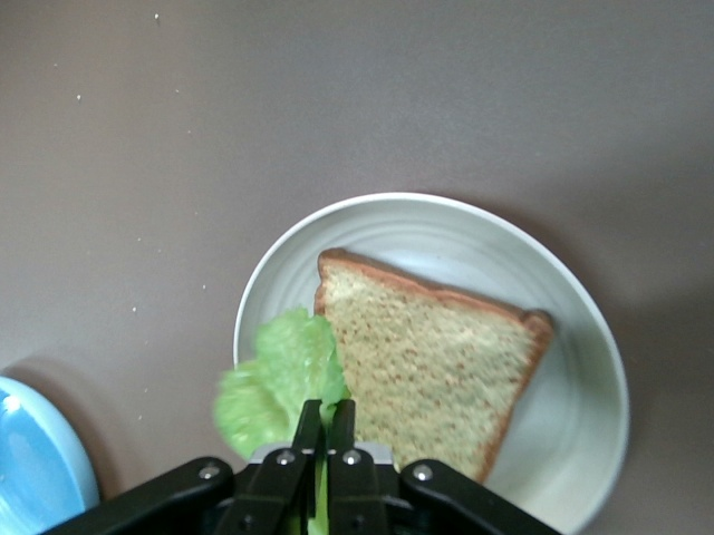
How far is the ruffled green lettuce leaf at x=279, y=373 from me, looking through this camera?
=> It's about 17.8 cm away.
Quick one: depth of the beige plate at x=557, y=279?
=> It's 18.1 cm away.
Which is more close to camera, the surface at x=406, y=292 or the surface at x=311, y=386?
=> It looks like the surface at x=311, y=386 is nearer.
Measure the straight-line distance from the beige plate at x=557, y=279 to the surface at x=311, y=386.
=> My estimate is 11.0 cm.
